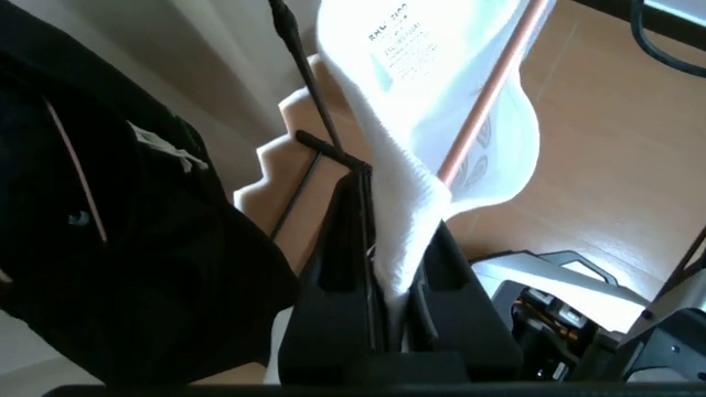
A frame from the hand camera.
Query: Compute the depth of the surface at (556, 272) in camera coordinates.
(A) 951 mm (B) 235 mm (C) 472 mm (D) 1913 mm
Result: (A) 951 mm
Query: Measure the surface at (556, 272) to the surface at (670, 250), straight line.
(A) 1127 mm (B) 527 mm (C) 247 mm
Result: (B) 527 mm
Query: State how much farther from the camera the surface at (670, 250) is than the surface at (106, 47).
(A) 548 mm (B) 1099 mm
Result: (A) 548 mm
Query: So how far away from us is the surface at (608, 76) in this picture?
(A) 705 mm (B) 1263 mm
Result: (B) 1263 mm
Query: Tell me the distance between the camera and the surface at (297, 239).
(A) 1308 mm (B) 4535 mm (C) 2435 mm
Result: (A) 1308 mm
Query: What's the distance to the surface at (632, 221) from the camera position?
(A) 624 mm (B) 1179 mm (C) 2228 mm
Result: (B) 1179 mm
Query: What's the range from the camera to the surface at (667, 114)?
(A) 1914 mm (B) 1214 mm
Result: (B) 1214 mm
